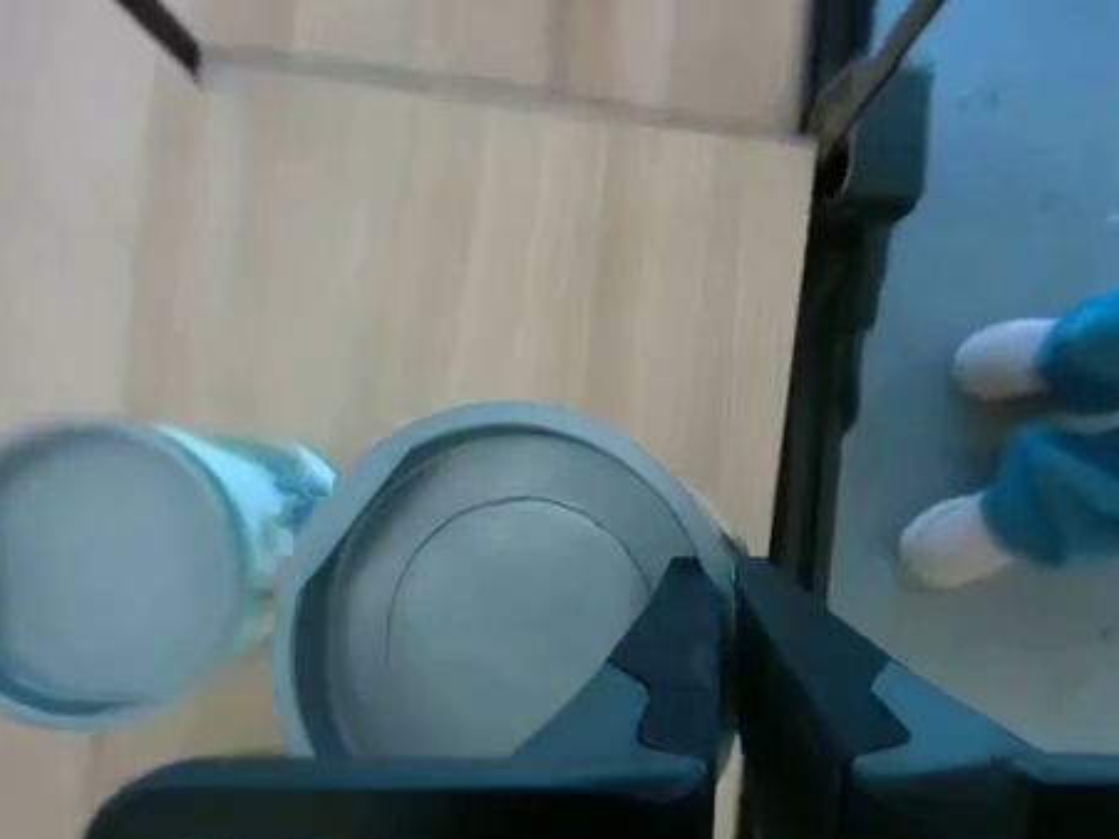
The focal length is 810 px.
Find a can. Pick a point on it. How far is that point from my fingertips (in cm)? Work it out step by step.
Where the fingertips would meet: at (711, 594), depth: about 11.0 cm
Can: at (115, 529), depth: about 17.0 cm
Forward = object depth - fingertip depth = 17.0 - 11.0 = 6.0 cm
Right of the fingertips: about -12.2 cm
Down from the fingertips: about -0.3 cm
Total distance = sqrt(forward^2 + right^2 + down^2) = sqrt(6.0^2 + (-12.2)^2 + (-0.3)^2) = 13.6 cm
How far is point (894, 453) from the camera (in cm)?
113.0
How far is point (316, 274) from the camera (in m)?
0.251
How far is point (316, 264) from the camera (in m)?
0.251
